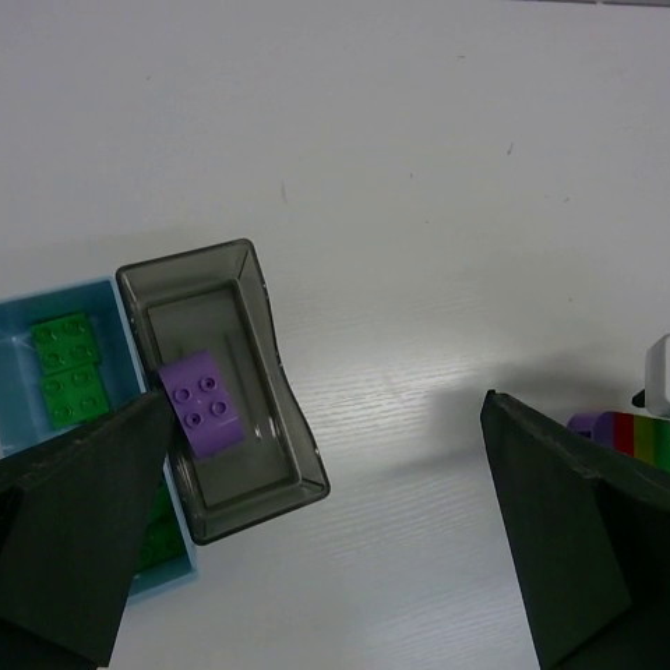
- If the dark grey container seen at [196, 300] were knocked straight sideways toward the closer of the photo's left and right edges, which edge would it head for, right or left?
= left
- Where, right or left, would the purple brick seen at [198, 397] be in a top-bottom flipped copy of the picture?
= left
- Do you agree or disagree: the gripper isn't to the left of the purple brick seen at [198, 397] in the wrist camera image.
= agree
